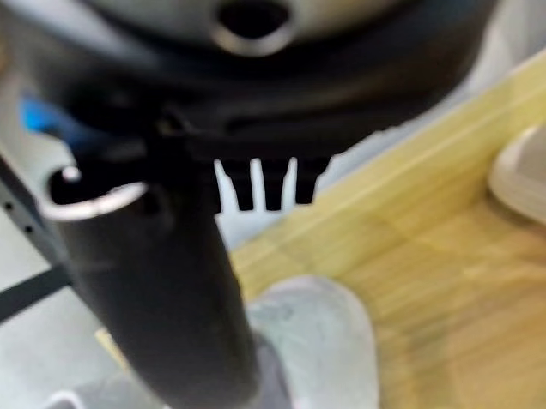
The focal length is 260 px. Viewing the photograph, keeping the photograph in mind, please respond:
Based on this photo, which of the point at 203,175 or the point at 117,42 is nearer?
the point at 117,42

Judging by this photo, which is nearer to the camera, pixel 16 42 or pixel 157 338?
pixel 16 42

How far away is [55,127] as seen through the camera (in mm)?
60

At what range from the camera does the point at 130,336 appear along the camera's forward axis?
0.073 m

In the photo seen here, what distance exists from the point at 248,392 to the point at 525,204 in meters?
0.184

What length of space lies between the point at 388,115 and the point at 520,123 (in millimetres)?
185

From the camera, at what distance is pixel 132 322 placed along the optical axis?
70 millimetres

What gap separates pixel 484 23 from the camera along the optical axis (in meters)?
0.065

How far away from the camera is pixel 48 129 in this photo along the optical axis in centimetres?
6.2

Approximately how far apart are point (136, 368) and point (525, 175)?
219 mm

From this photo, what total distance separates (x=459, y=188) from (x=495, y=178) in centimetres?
2.1

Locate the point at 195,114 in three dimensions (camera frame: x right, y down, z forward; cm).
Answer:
(-1.6, -1.9, 5.5)

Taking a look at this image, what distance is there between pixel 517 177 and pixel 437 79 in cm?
15.8

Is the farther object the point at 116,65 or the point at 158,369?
the point at 158,369

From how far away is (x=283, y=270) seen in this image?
0.206 meters

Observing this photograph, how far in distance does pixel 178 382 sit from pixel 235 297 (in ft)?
0.115

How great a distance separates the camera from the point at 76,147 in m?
0.060

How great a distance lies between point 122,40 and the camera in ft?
0.156

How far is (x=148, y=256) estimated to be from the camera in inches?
2.41

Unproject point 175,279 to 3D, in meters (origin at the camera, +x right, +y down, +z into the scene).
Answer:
(-0.025, 0.019, 0.066)

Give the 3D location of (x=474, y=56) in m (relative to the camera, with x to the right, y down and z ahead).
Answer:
(0.053, -0.039, 0.070)
